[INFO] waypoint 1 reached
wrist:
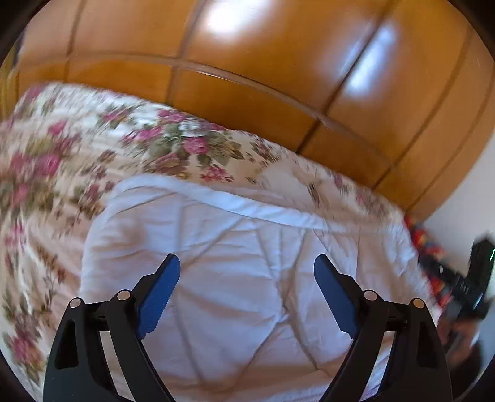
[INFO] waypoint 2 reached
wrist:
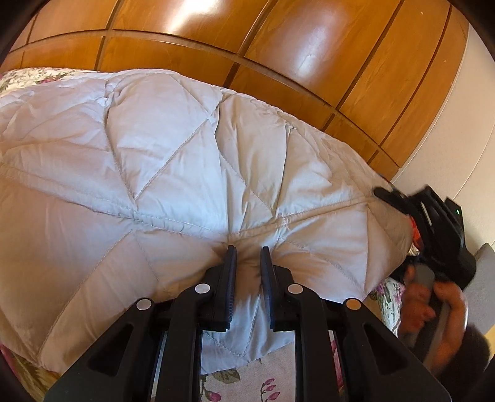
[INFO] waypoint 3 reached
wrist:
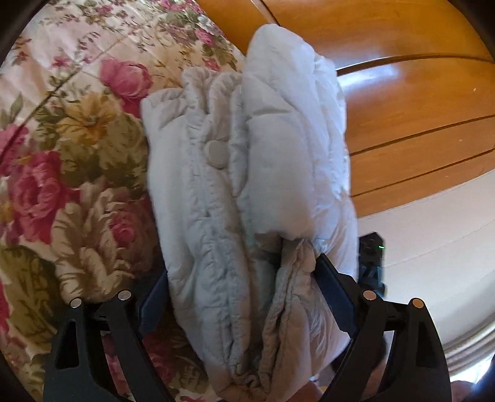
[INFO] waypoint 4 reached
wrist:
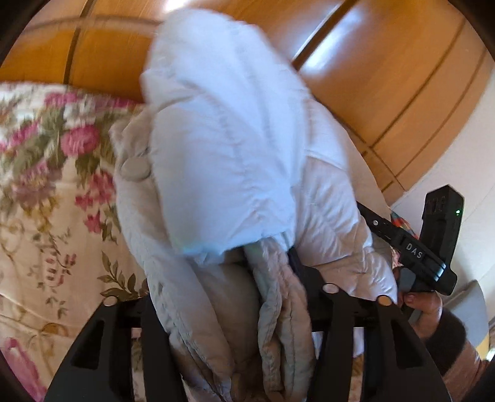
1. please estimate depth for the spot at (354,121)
363 mm or so.
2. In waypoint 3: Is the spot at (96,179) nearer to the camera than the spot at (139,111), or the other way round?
The spot at (96,179) is in front.
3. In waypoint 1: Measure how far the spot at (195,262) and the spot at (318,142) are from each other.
roughly 499 mm
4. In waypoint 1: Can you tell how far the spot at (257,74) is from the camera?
I'd estimate 382 mm.
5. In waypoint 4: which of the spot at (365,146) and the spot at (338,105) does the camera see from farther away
Looks like the spot at (365,146).
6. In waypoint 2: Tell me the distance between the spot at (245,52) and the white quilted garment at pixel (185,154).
That's roughly 471 mm.
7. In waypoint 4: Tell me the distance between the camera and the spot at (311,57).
I'd say 241 mm.
